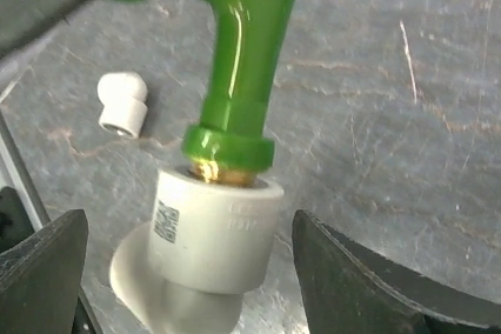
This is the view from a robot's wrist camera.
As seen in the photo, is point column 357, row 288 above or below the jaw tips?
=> Below.
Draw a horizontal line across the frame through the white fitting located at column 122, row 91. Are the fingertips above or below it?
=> Below.
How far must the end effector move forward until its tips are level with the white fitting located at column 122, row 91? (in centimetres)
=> 23.4 centimetres.
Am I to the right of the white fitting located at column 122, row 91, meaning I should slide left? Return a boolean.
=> True
